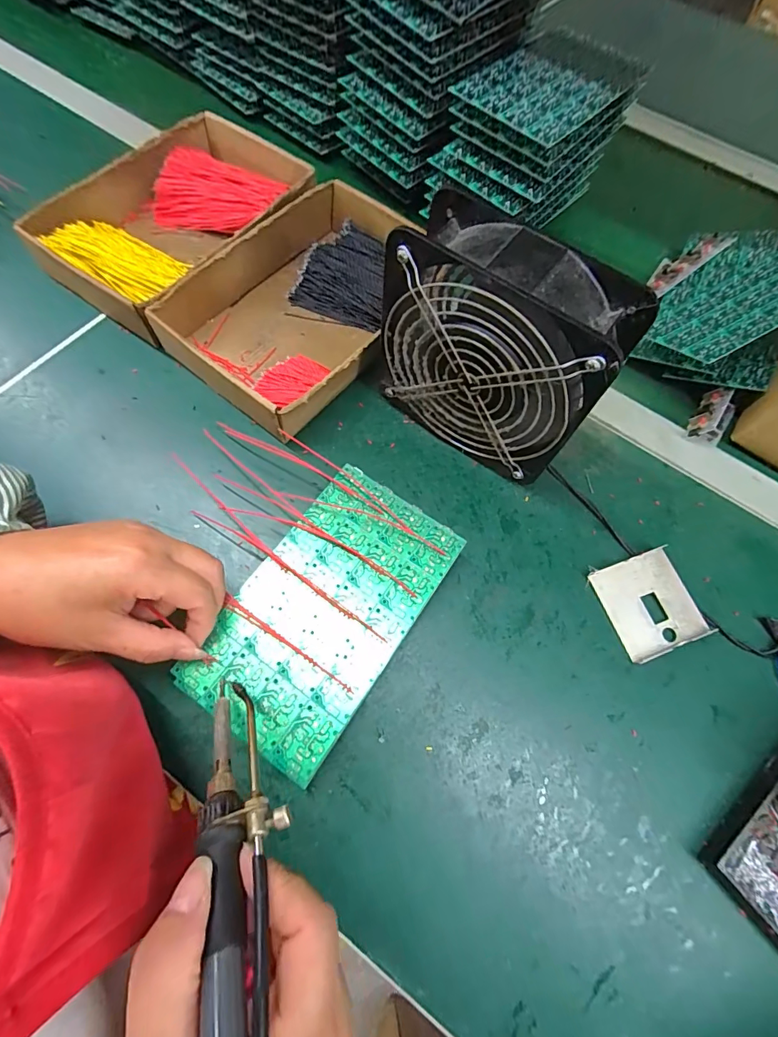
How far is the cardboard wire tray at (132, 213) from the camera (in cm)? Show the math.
Edges: (242, 129), (78, 297)
Physical size ~ 22.0 cm
Size in pixels = sqrt((242 - 78)**2 + (297 - 129)**2) = 235 px
Focal length ~ 440 px
Distance = focal length * physical size / size in pixels = 440 * 22.0 / 235 = 41.2 cm
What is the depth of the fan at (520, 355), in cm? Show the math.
Edges: (386, 237), (618, 376)
Physical size ~ 18.9 cm
Size in pixels = sqrt((618 - 386)**2 + (376 - 237)**2) = 270 px
Distance = focal length * physical size / size in pixels = 440 * 18.9 / 270 = 30.8 cm
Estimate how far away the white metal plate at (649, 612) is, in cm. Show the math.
Edges: (625, 559), (673, 650)
Physical size ~ 7.6 cm
Size in pixels = sqrt((673 - 625)**2 + (650 - 559)**2) = 103 px
Distance = focal length * physical size / size in pixels = 440 * 7.6 / 103 = 32.5 cm
